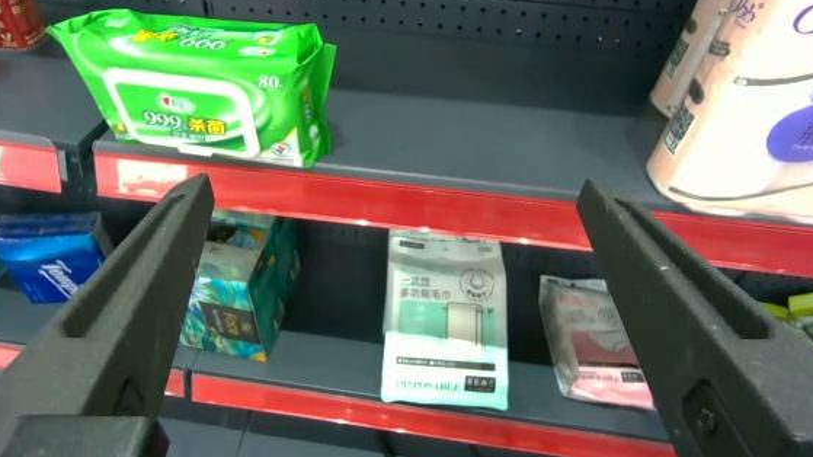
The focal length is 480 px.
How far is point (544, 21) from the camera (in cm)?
54.6
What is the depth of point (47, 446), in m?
0.062
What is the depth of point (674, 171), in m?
0.372
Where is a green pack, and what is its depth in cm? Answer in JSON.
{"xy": [210, 85], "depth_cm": 32.0}
